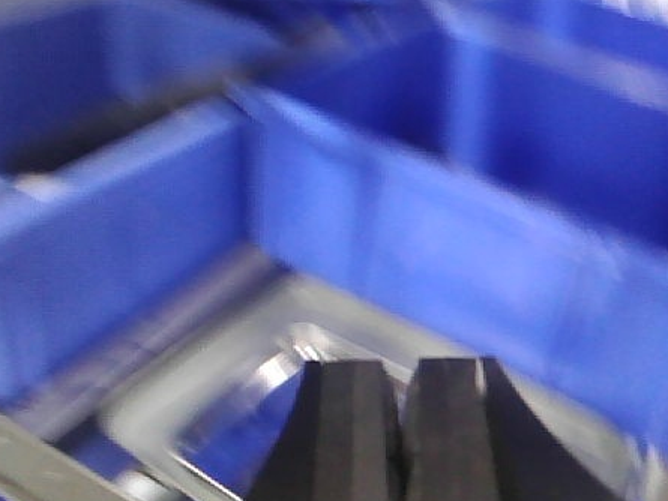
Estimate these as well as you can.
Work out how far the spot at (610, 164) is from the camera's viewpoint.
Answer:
85 cm
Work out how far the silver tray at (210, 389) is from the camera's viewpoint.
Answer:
66 cm
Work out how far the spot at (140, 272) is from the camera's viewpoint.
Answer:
65 cm
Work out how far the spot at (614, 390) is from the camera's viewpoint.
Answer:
60 cm
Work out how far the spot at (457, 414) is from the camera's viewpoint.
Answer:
10 cm
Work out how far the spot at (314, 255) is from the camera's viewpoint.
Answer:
73 cm
